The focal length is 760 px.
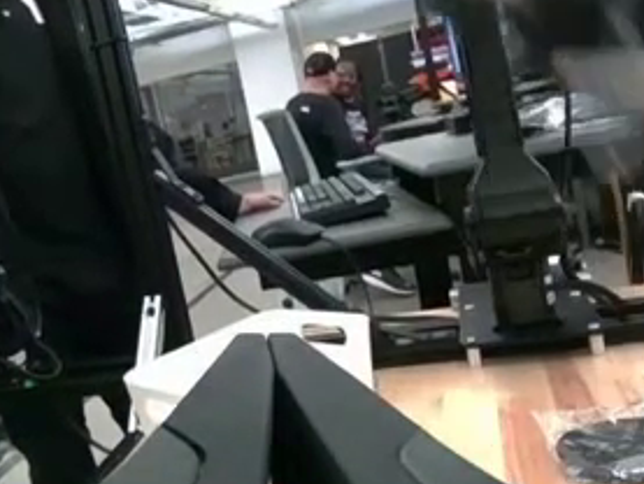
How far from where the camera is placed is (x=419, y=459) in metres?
0.070

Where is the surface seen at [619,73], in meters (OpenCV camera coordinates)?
(0.132, -0.076, 0.369)

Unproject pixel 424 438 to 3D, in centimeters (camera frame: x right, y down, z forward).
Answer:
(0.9, 1.8, 7.4)

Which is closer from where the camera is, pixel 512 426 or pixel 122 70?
pixel 512 426

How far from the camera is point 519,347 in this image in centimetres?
76.3

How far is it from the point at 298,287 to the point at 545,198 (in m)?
0.248

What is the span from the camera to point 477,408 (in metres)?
0.660

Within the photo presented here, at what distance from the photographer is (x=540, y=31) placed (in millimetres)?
380

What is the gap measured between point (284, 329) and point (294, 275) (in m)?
0.083

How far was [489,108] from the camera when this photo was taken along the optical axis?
72.8 centimetres

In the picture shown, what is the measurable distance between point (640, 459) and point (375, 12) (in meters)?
4.678

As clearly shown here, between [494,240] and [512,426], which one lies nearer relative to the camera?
[512,426]

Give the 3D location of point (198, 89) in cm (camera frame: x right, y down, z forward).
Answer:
(-80.0, -97.7, 481.6)

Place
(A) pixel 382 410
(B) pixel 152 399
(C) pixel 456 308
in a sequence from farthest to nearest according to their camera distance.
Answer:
(C) pixel 456 308, (B) pixel 152 399, (A) pixel 382 410

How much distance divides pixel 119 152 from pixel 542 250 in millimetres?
430

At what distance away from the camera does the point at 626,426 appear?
57.6 centimetres

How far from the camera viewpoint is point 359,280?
1.189m

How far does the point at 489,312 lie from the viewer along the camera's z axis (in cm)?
82.9

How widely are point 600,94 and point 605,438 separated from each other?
11.35 inches

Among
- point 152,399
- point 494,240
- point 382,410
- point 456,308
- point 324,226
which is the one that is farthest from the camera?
point 324,226

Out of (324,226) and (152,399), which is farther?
(324,226)

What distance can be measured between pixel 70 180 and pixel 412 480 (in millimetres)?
1312

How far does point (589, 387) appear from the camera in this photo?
67.0 cm
